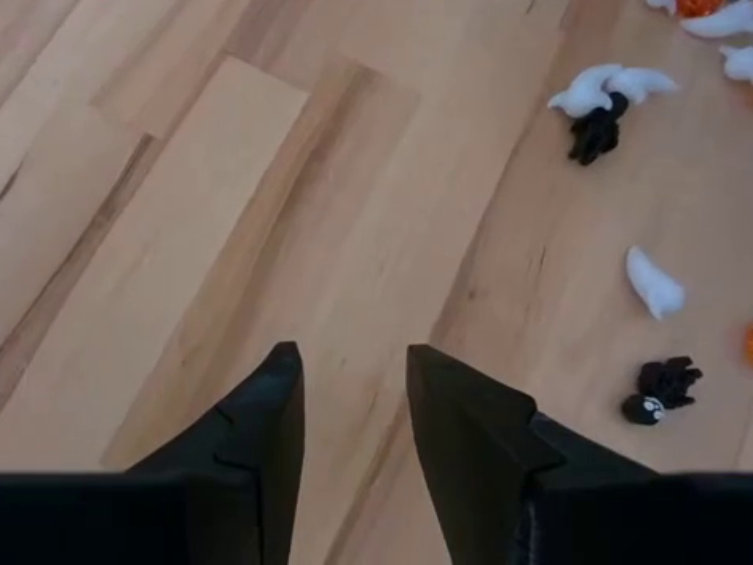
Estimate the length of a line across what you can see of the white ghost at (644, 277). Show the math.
Real size ≈ 2.9 cm
Endpoints: (625, 258), (677, 310)
Size in pixels = sqrt((677 - 625)^2 + (310 - 258)^2) = 74 px
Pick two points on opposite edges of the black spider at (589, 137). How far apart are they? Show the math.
Real size ≈ 3.1 cm
Endpoints: (569, 152), (626, 111)
Size in pixels = sqrt((626 - 569)^2 + (152 - 111)^2) = 70 px
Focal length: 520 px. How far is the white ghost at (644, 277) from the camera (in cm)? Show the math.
Distance from the camera = focal length * real size / size in pixels = 520 * 2.9 / 74 = 20.4 cm
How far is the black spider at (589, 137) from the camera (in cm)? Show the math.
Distance from the camera = focal length * real size / size in pixels = 520 * 3.1 / 70 = 23.0 cm
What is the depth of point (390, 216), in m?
0.22
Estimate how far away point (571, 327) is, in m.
0.22
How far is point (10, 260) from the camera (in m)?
0.21
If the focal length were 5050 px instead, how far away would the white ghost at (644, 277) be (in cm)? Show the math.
Distance from the camera = focal length * real size / size in pixels = 5050 * 2.9 / 74 = 197.9 cm
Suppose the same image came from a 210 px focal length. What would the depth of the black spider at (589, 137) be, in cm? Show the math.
Distance from the camera = focal length * real size / size in pixels = 210 * 3.1 / 70 = 9.3 cm
